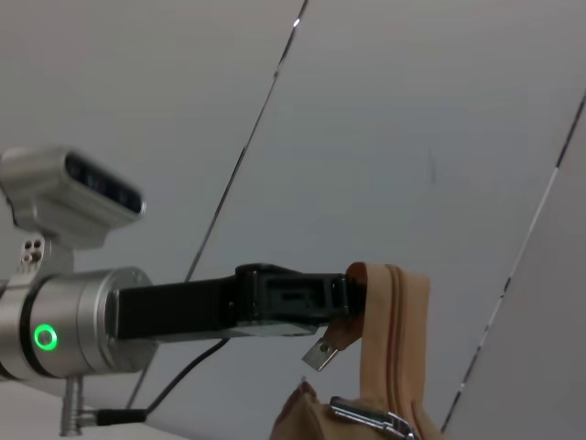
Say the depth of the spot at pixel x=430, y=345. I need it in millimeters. 735 millimeters.
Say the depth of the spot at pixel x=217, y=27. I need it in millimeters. 663 millimeters.
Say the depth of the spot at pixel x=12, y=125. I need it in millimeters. 630 millimeters.
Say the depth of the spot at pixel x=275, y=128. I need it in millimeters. 681 millimeters.
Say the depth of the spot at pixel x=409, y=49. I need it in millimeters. 710 millimeters.
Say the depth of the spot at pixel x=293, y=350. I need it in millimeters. 700 millimeters.
